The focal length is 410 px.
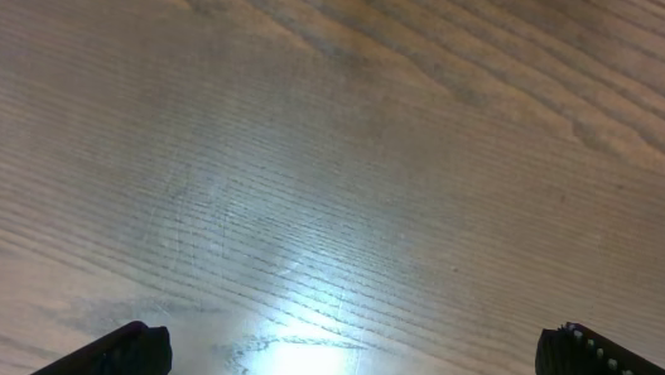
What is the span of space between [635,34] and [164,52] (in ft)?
0.919

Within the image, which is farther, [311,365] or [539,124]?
[311,365]

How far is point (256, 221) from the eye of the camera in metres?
0.271

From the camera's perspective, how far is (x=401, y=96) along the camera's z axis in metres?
0.249

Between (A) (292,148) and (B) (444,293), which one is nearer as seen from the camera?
(A) (292,148)

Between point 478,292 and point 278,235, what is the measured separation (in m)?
0.144

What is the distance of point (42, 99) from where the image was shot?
257 mm

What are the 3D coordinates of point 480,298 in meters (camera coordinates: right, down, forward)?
(0.104, 0.078, 0.280)

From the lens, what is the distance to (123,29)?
0.246 meters

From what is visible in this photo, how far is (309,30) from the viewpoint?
24.2 cm

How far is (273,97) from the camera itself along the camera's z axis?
0.252 metres

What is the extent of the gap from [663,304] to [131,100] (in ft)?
1.267

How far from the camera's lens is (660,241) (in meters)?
0.266

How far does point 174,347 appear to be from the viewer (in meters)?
0.296

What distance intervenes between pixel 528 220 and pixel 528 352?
104mm

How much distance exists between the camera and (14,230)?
10.92 inches

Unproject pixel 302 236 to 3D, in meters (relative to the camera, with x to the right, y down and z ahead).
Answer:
(-0.020, 0.033, 0.273)

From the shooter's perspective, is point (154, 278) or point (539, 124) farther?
point (154, 278)

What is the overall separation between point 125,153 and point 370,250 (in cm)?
16.7

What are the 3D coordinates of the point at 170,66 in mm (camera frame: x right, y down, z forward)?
(-95, -71, 250)

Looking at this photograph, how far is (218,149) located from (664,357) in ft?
1.171
